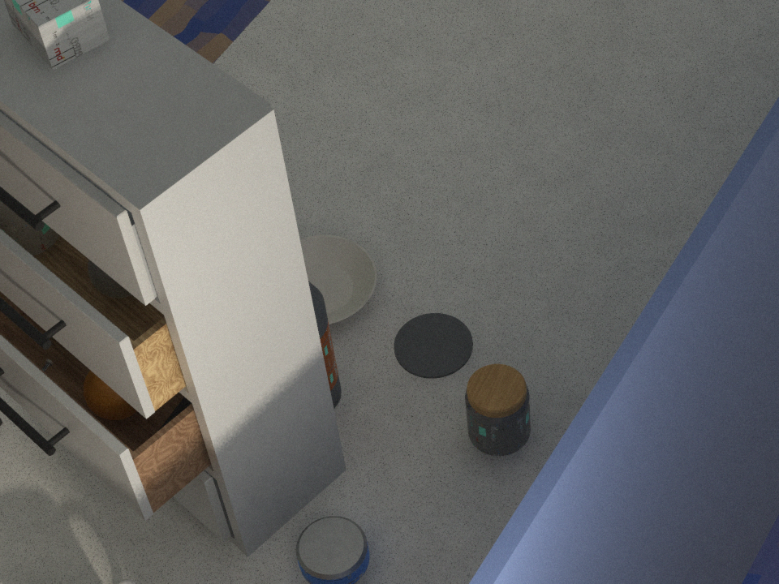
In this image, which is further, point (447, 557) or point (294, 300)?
point (447, 557)

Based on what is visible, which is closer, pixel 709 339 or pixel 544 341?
pixel 709 339

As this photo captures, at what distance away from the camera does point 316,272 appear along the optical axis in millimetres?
2258

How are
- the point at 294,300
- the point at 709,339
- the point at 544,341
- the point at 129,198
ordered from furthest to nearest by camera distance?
the point at 544,341 > the point at 709,339 > the point at 294,300 > the point at 129,198

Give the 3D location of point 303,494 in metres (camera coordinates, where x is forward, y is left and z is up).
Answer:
(2.018, 0.104, -0.246)

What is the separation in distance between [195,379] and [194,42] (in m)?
2.37

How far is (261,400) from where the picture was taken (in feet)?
6.00

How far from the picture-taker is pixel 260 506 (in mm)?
1956

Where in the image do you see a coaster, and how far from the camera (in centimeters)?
(433, 345), 216.5 centimeters

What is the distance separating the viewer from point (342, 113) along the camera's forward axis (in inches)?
96.36

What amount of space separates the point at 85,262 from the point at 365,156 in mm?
621

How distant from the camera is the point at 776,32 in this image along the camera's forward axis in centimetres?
247.4

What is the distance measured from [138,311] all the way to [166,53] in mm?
327

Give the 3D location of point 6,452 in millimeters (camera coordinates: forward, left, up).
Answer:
(2125, 490, -205)

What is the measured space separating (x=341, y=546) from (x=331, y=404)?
168 millimetres

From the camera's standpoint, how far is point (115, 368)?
170.0cm

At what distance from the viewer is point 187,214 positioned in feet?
5.10

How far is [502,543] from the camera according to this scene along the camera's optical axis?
157.3cm
